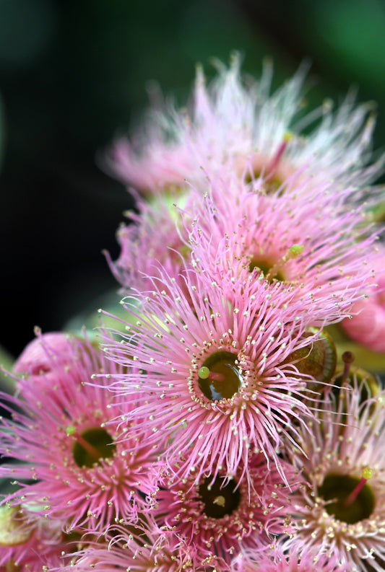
**As seen in the photo, which lies farther from the camera: the pale pink flower near x=246, y=135 or the flower center disc near x=340, y=495?**
pale pink flower

**Tell me the distance from the viewpoint to the surface at x=222, y=141. (in millimeters) A rough figure will do. Digits only.**
134

**Guess how far the surface at x=305, y=355 is from the lens. (in millimeters) A rough figure will do. Digits only.**
105

